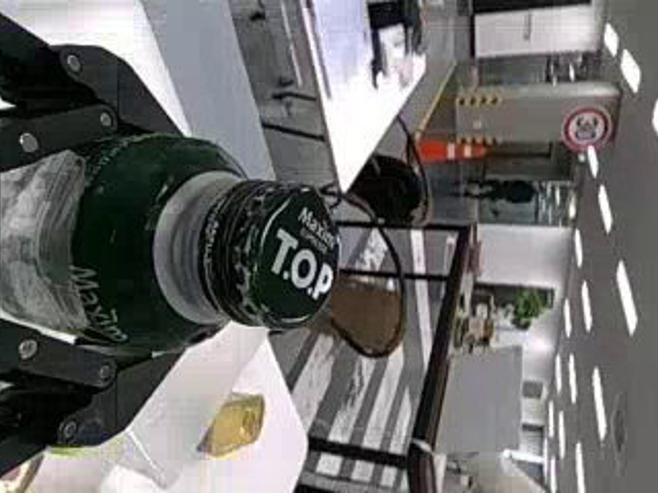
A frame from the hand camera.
Give the depth of the dark bottle at (x=157, y=241) relative to the camera.
1: 0.11 metres
2: 0.08 metres
3: 0.05 metres
1: 0.11 metres
For this image, determine the depth of the spot at pixel (x=636, y=163).
1: 12.08 metres
2: 5.54 metres
2: 5.54 metres
what is distance of the spot at pixel (x=194, y=263) to the camera
1: 0.01 metres
2: 0.11 metres
3: 0.03 metres
4: 0.06 metres
2: 0.11 metres
Need to know how much deeper the spot at pixel (x=619, y=216) is than the spot at pixel (x=288, y=101).
1: 2.57 metres
2: 1.11 metres
3: 1.69 metres
4: 3.92 metres
4: 3.92 metres
i need the depth for the spot at pixel (x=247, y=452)
1: 0.33 metres
2: 1.15 metres
3: 0.61 metres
3: 0.61 metres
Please determine how far apart the spot at pixel (x=247, y=452) and the spot at pixel (x=194, y=263) are.
1: 0.28 metres
2: 0.58 metres
3: 0.14 metres
2: 0.58 metres
Which is nearest the camera out of the spot at pixel (x=276, y=46) and the spot at pixel (x=325, y=58)?
1: the spot at pixel (x=325, y=58)
2: the spot at pixel (x=276, y=46)
1: the spot at pixel (x=325, y=58)
